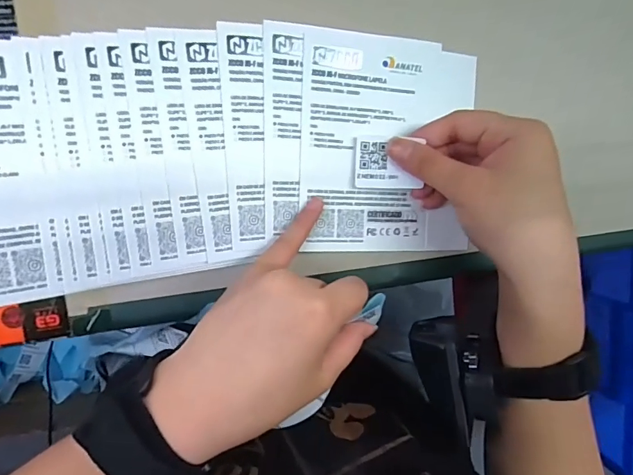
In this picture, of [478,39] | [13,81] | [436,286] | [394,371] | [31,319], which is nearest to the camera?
[13,81]

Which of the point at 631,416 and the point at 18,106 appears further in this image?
the point at 631,416

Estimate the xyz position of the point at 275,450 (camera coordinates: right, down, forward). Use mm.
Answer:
(-23, 120, 244)

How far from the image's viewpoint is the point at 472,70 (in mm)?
270

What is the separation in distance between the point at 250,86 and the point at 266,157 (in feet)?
0.12

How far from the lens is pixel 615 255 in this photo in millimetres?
501

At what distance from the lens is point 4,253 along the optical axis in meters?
0.20

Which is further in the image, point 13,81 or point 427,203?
point 427,203

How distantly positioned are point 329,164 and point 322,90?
4.1cm

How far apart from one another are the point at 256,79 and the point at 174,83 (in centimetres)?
4.2

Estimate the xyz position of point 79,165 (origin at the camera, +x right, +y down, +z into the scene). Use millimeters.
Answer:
(-115, -35, 211)

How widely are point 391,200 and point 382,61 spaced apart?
8.0 cm

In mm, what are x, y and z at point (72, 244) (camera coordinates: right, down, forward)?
(-119, 3, 211)

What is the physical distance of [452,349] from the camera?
0.756 ft

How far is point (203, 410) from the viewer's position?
0.591ft

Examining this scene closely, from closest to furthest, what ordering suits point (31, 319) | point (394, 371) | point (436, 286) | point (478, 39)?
1. point (31, 319)
2. point (394, 371)
3. point (436, 286)
4. point (478, 39)

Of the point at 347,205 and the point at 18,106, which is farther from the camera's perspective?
the point at 347,205

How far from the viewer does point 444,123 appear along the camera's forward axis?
0.771 feet

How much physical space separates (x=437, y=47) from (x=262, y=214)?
0.486 ft

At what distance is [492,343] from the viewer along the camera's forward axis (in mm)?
249

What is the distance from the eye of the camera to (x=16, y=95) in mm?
202

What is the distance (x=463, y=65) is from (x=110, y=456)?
0.918ft

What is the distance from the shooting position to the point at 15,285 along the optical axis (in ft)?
0.67
